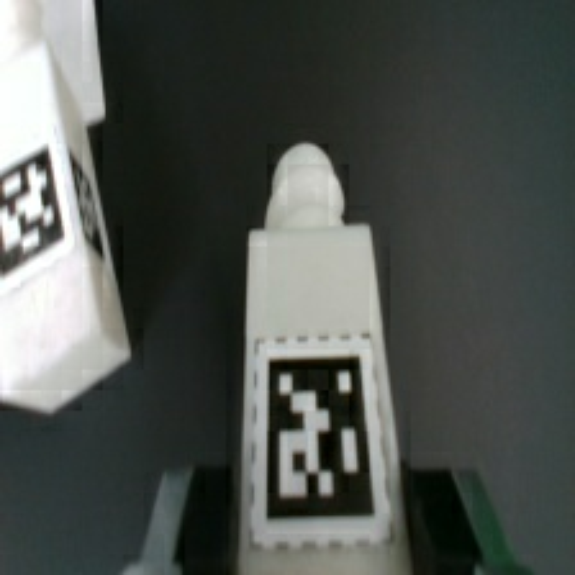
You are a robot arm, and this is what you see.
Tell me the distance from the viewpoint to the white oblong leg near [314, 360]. Around 82 mm.
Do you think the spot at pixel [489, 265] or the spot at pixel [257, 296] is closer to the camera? Should be the spot at pixel [257, 296].
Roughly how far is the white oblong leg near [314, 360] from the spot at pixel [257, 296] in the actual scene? The distance is about 15 mm.
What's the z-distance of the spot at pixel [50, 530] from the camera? 141 mm from the camera.
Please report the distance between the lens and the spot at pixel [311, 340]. Looks like 83 mm.
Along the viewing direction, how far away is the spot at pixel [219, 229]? Estimated at 160 mm.
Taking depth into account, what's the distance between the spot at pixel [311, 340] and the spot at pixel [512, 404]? approx 114 mm
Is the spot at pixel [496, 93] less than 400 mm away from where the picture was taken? Yes
